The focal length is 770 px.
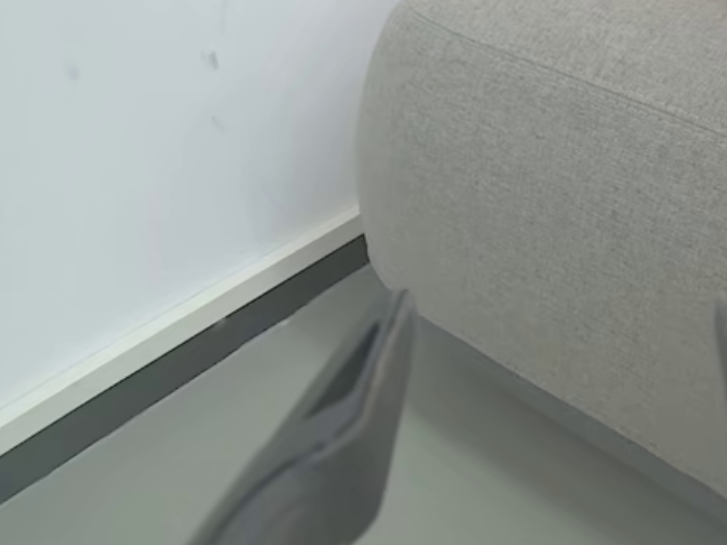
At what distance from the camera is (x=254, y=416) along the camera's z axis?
64.2cm

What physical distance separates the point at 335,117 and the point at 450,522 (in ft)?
1.109

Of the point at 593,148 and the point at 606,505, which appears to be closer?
the point at 593,148

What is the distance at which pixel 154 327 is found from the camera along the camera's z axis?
0.632 metres

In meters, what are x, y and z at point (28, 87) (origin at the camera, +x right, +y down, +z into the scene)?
(-0.189, -0.107, 0.491)

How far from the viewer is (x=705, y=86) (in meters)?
0.359

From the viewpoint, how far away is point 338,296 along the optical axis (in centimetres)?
73.0

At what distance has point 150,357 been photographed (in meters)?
0.635

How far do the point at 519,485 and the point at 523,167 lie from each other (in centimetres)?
26.6

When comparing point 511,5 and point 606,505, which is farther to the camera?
point 606,505

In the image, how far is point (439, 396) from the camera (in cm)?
63.6

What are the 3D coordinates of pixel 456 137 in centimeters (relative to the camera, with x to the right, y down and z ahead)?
(5.4, -7.9, 45.0)

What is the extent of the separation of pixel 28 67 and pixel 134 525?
312mm

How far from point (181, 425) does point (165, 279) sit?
0.115 meters

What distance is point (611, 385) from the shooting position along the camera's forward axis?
44.8 cm

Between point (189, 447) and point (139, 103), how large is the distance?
25.9 cm

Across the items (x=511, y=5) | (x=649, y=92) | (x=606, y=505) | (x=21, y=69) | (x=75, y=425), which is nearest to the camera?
(x=649, y=92)

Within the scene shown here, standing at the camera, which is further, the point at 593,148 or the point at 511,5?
the point at 511,5

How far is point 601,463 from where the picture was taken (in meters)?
0.570

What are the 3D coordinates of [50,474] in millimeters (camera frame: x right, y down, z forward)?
(-220, 146, 626)

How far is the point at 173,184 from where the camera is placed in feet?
1.934

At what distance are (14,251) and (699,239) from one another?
415mm

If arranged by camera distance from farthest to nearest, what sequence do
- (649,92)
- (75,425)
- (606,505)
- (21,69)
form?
(75,425) → (606,505) → (21,69) → (649,92)
